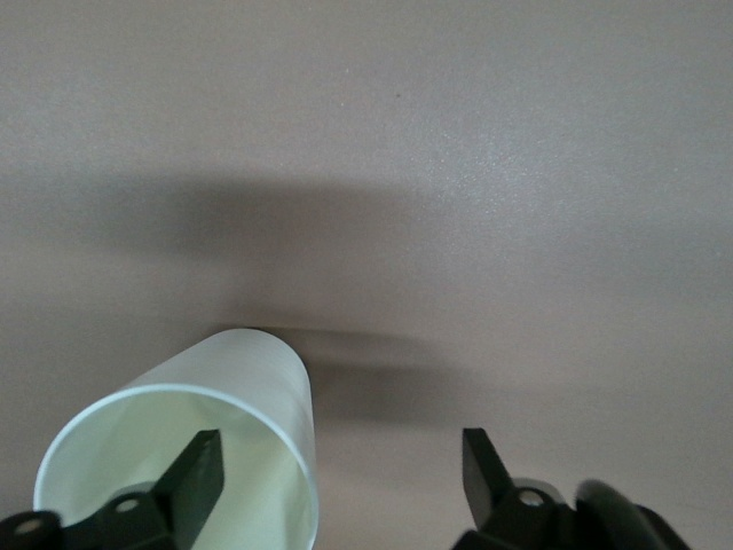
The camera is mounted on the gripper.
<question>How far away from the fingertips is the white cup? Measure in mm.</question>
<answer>56 millimeters</answer>
